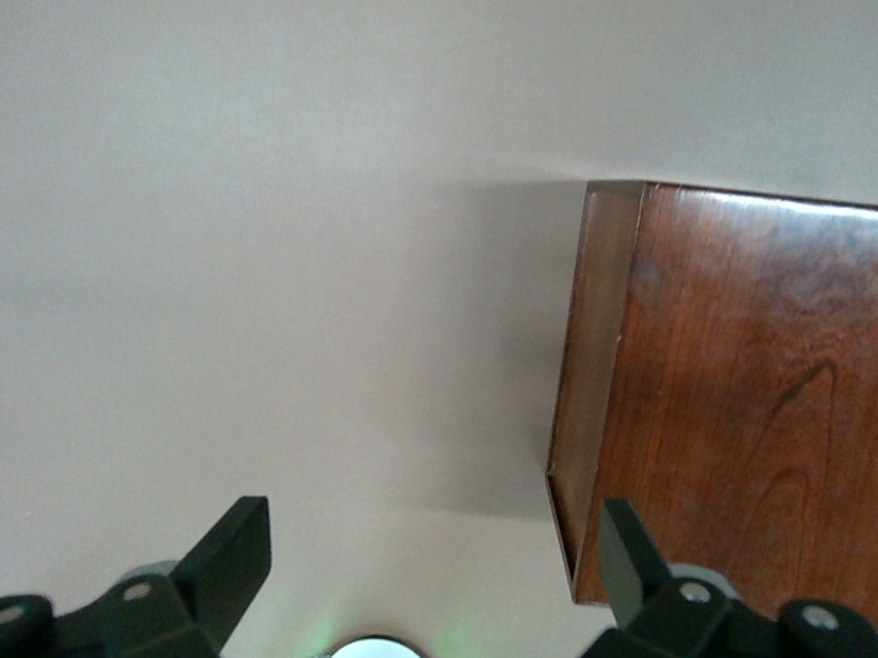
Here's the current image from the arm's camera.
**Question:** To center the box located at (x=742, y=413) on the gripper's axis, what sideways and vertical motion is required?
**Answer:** 21.5 centimetres to the right, then 3.4 centimetres down

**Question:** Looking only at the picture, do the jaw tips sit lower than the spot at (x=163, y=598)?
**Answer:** no

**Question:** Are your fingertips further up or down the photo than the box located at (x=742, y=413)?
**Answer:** down

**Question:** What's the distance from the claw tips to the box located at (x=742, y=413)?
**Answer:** 33.6 centimetres

